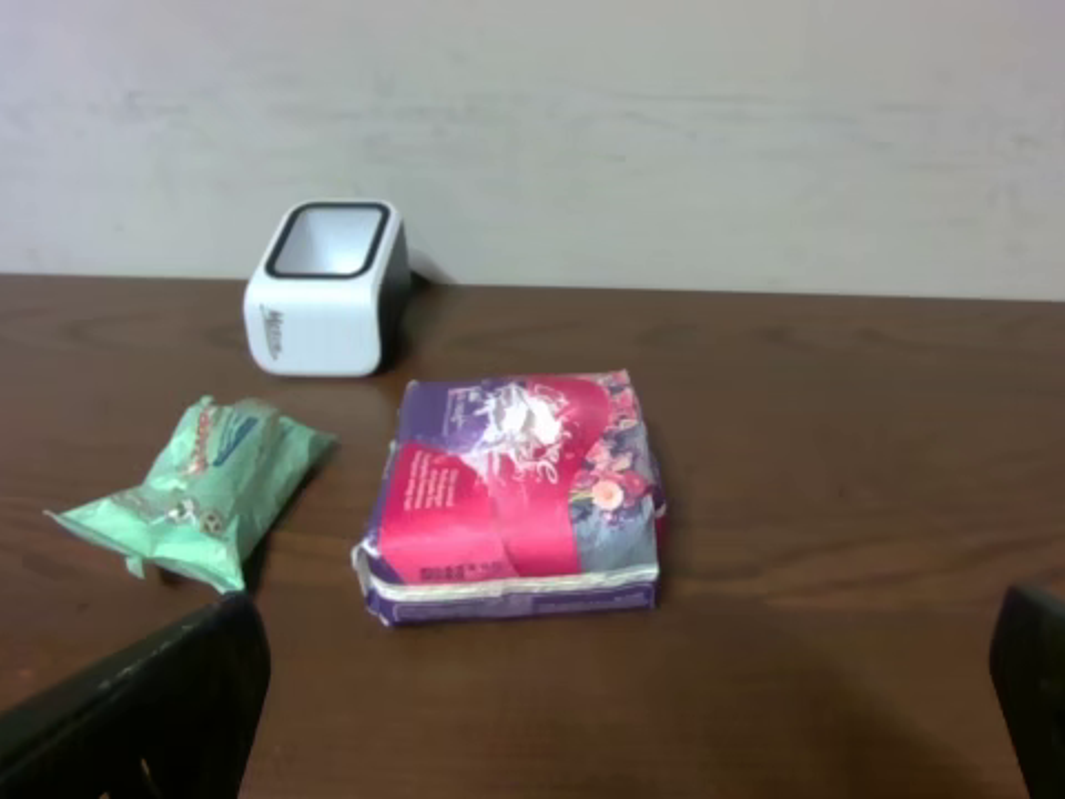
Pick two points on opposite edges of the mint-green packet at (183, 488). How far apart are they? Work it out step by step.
Real size ~ 9.2 cm
Edges: (133, 573), (236, 402)
Size in the image = sqrt((236 - 133)**2 + (573 - 402)**2) = 200 px
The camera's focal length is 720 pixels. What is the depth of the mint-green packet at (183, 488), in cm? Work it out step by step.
Depth = focal length * real size / size in the image = 720 * 9.2 / 200 = 33.1 cm
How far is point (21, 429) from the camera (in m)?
0.425
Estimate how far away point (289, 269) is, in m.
0.469
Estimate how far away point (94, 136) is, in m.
0.553
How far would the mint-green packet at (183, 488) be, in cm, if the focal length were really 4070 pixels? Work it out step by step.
Depth = focal length * real size / size in the image = 4070 * 9.2 / 200 = 187.2 cm
